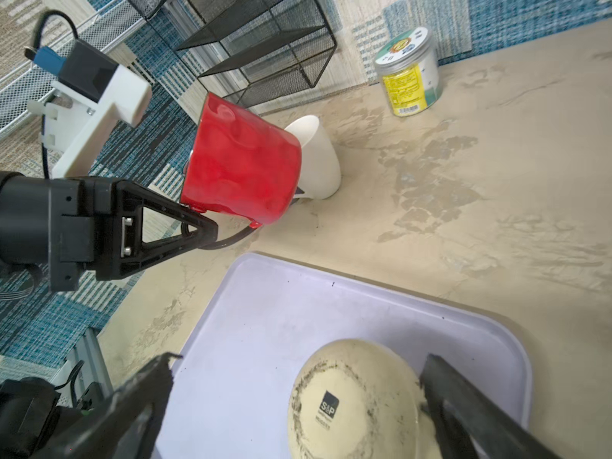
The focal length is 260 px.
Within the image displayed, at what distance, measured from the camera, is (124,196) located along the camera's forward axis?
0.176 metres

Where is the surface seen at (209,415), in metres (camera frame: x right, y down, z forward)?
(-0.115, 0.208, 0.307)

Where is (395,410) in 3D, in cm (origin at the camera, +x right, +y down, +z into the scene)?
(5.1, 9.6, 14.9)

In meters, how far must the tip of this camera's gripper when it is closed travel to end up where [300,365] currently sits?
0.208

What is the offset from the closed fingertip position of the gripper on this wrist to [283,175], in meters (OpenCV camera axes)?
(-0.015, -0.090, 0.113)

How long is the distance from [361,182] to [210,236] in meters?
0.250

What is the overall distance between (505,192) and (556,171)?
1.73 inches

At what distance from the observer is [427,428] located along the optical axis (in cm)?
15.2

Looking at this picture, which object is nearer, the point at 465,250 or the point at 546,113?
the point at 465,250

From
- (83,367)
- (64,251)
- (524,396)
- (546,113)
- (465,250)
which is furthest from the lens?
(83,367)

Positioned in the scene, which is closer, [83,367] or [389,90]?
[389,90]

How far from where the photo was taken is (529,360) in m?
0.194

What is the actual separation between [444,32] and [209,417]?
0.646 m

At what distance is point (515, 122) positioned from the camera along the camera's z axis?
0.311 metres

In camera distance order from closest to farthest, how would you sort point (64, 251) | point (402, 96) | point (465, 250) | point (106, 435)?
point (106, 435) → point (64, 251) → point (465, 250) → point (402, 96)

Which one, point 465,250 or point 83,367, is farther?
point 83,367

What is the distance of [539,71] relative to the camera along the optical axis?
1.095 ft

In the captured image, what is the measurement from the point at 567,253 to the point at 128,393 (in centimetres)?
30.2

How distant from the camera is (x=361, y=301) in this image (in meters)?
0.285

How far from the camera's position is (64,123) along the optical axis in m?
0.172

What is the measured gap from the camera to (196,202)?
7.85 inches

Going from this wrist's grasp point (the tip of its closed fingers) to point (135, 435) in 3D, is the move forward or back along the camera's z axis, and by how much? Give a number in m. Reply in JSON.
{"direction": "back", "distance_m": 0.017}

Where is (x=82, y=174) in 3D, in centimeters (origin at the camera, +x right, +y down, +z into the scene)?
(-15.9, -3.7, 17.8)

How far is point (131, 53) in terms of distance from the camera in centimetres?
62.6

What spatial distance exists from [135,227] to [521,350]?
0.954ft

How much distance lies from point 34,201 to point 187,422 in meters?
0.290

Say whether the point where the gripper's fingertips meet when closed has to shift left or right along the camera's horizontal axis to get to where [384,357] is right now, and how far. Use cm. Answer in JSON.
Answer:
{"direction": "right", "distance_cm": 5.6}
